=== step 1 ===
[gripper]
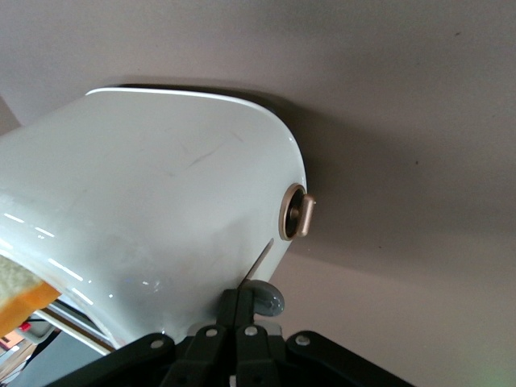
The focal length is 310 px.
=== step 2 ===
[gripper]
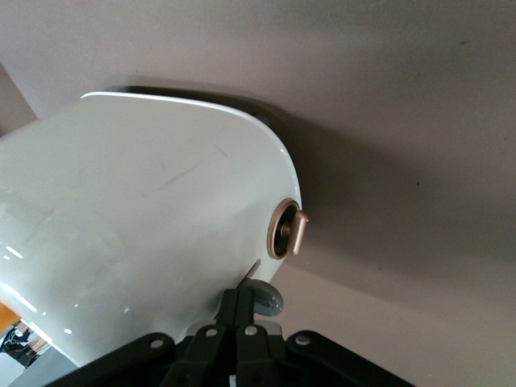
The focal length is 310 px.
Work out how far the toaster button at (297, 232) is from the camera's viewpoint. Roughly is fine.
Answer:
around 19cm
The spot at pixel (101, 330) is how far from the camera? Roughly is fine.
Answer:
around 12cm
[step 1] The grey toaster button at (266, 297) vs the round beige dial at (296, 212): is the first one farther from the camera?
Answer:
nope
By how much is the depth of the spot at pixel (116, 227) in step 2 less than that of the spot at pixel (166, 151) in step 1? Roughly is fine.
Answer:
3cm
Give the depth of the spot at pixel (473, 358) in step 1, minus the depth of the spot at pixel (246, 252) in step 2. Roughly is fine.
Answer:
11cm
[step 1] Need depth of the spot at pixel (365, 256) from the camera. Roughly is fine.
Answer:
around 26cm
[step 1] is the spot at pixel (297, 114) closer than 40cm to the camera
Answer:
yep
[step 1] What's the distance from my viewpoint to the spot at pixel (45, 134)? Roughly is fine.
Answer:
around 18cm
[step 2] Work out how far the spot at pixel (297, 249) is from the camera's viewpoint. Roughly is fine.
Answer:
around 20cm
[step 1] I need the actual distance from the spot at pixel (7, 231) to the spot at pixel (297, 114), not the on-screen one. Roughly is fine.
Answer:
around 17cm
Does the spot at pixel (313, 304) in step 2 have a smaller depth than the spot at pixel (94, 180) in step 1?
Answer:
nope
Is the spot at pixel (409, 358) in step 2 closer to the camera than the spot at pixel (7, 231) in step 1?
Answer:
nope
